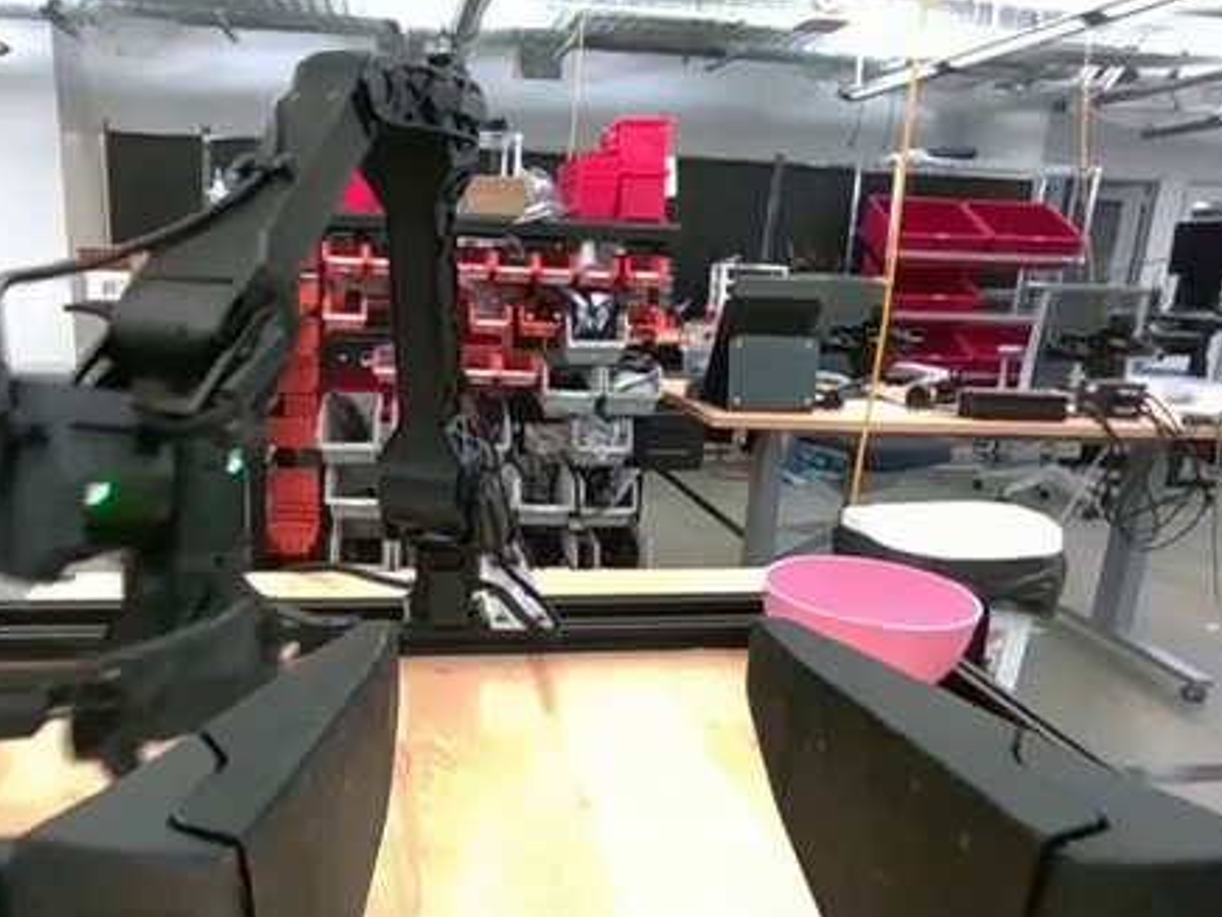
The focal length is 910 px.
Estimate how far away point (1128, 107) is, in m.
5.05
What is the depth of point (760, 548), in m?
2.67
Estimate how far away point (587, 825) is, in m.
0.50
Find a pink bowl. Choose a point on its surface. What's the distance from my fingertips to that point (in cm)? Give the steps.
Where the fingertips would meet: at (571, 652), depth ≈ 10.9 cm
Pink bowl: at (912, 601), depth ≈ 68.5 cm
Ahead = object depth - fingertip depth = 68.5 - 10.9 = 57.6 cm
Right of the fingertips ≈ 31.4 cm
Down from the fingertips ≈ 6.0 cm
Straight-line distance = √(ahead² + right² + down²) = √(57.6² + 31.4² + 6.0²) = 65.9 cm
